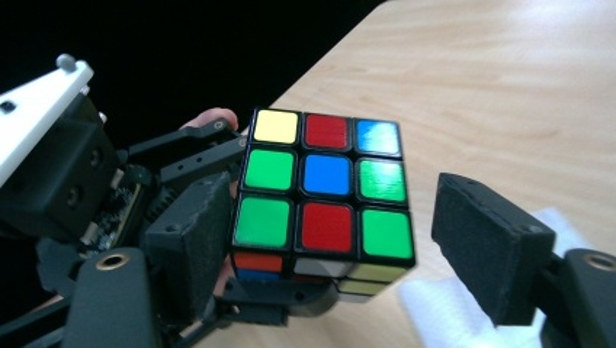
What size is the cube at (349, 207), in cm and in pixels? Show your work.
Actual size ~ 5.5 cm
Endpoints: (237, 195), (411, 215)
Size in the image = sqrt((411 - 237)**2 + (215 - 195)**2) = 175 px
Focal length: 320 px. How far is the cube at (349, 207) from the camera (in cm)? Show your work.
Depth = focal length * actual size / size in the image = 320 * 5.5 / 175 = 10.1 cm
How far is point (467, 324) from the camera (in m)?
0.191
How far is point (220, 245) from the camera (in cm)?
8.4
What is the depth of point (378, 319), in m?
0.219
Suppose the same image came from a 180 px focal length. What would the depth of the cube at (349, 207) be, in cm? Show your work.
Depth = focal length * actual size / size in the image = 180 * 5.5 / 175 = 5.7 cm
